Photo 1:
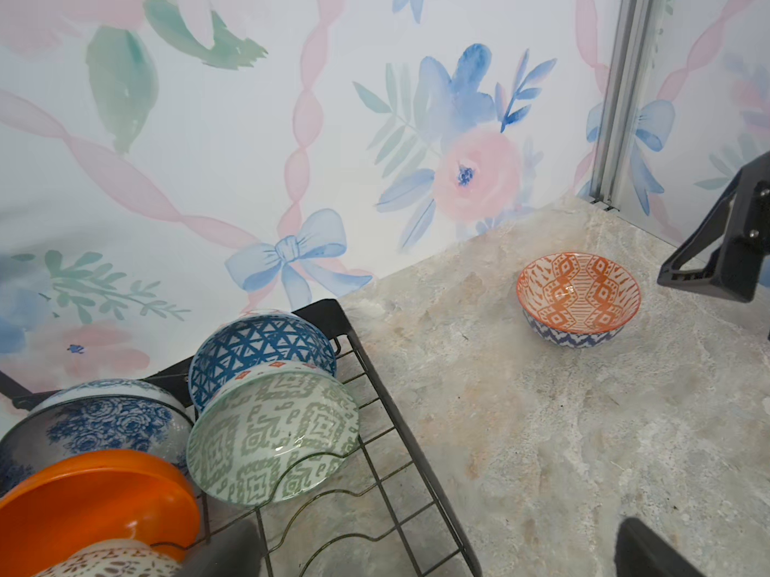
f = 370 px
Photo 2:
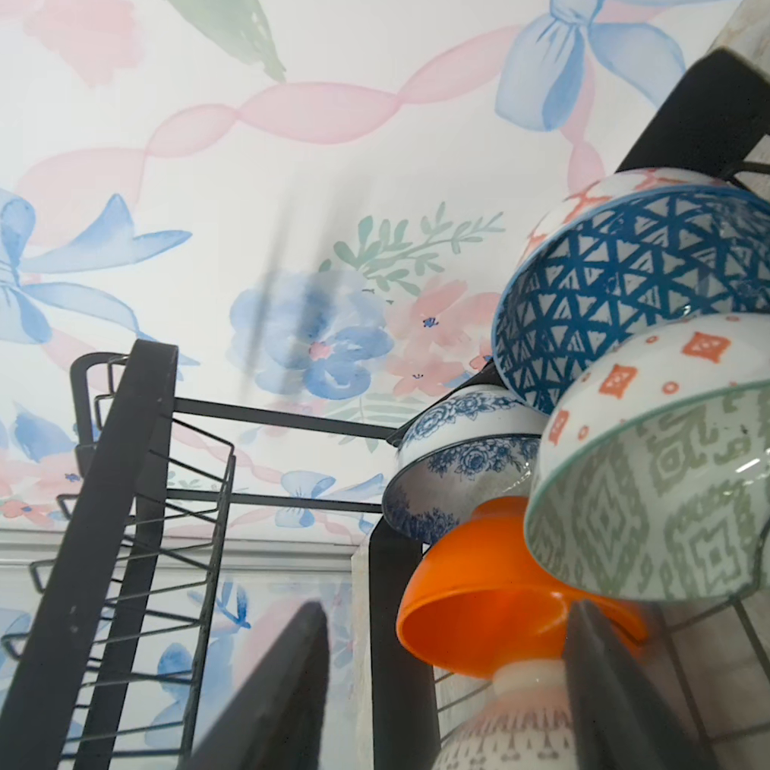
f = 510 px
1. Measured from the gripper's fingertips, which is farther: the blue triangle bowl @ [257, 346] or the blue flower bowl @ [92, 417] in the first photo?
the blue flower bowl
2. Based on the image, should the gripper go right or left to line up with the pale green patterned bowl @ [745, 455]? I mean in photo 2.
right
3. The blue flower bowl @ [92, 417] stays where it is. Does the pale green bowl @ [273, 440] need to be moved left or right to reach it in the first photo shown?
left
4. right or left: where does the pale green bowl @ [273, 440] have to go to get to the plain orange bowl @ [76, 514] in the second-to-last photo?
left
